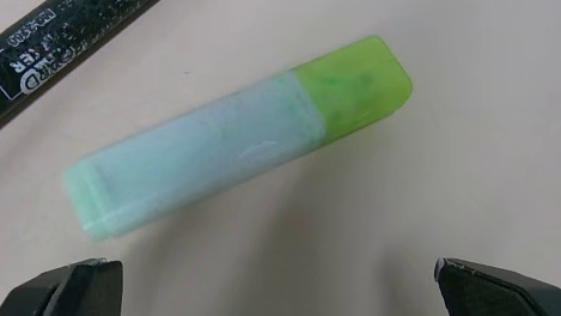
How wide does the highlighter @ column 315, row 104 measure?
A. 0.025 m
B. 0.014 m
A

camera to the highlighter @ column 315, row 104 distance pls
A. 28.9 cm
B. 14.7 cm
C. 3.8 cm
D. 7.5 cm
B

